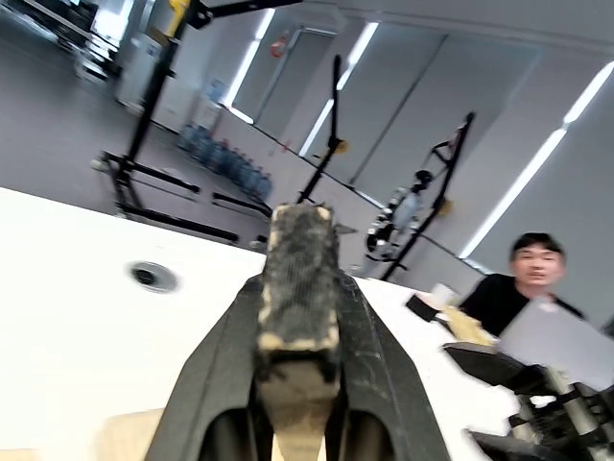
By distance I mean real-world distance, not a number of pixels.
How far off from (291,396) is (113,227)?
39.8 cm

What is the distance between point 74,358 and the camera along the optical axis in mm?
211

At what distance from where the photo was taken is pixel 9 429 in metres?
0.156

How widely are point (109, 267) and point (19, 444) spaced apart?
18.6 centimetres

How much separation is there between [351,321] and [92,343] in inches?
9.68

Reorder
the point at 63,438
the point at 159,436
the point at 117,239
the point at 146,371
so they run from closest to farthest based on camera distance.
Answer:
the point at 159,436 → the point at 63,438 → the point at 146,371 → the point at 117,239

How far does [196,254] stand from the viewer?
42.5 cm

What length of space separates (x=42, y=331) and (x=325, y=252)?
256 mm

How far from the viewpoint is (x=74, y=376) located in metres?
0.199

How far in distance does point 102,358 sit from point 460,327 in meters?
0.899

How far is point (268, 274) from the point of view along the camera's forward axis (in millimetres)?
61

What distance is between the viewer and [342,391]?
0.058 meters

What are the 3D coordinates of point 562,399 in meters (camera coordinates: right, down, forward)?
(0.164, 0.095, 0.185)

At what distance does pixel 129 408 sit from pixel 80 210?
0.273m

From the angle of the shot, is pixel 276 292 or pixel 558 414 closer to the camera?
pixel 276 292

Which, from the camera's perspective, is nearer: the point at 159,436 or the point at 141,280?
the point at 159,436

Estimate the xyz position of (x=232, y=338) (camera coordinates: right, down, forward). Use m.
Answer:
(-0.017, 0.020, 0.066)

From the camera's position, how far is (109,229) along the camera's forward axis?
36.3 centimetres

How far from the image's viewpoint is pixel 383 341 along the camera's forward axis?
0.065m

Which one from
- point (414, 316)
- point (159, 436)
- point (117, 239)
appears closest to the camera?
point (159, 436)

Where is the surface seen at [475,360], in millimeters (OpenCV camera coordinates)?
(117, 77, 203)

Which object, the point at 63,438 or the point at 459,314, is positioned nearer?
the point at 63,438

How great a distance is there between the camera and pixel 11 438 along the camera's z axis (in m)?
0.153
